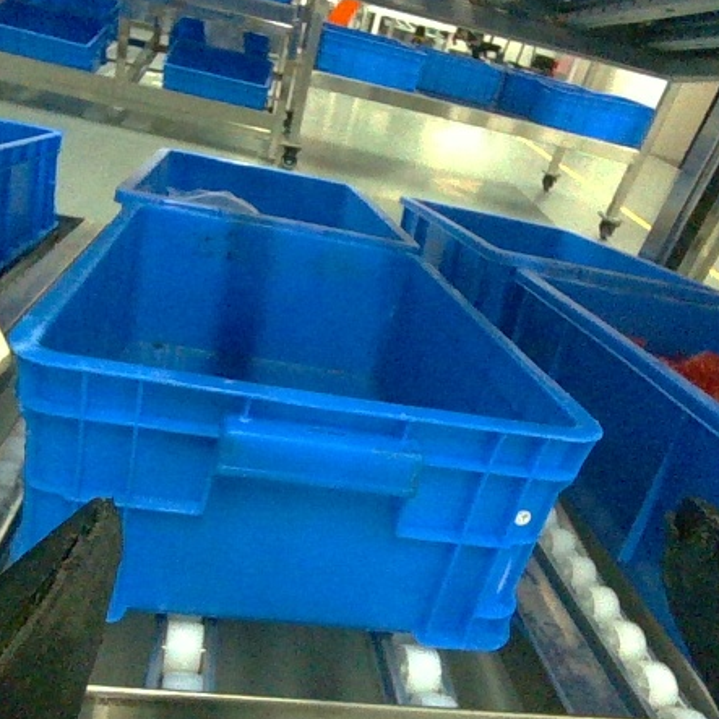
Looking at this frame, should the TCP go left to align with the blue crate? Answer in JSON.
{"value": true}
If we only count the gripper's forward direction, how far is the blue crate from the fingertips? In inches, please. Answer in JSON.
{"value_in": 7.4}
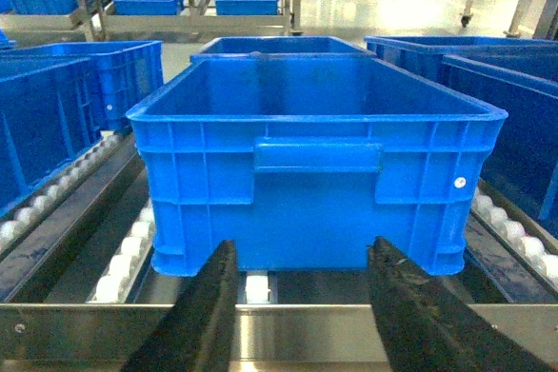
Looking at this frame, should the TCP go left to align with the blue crate seen at column 314, row 156? Answer in JSON.
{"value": false}
If we only count the gripper's forward direction, how far is the blue crate seen at column 314, row 156 from the fingertips? In inches, please. Answer in JSON.
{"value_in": 7.7}
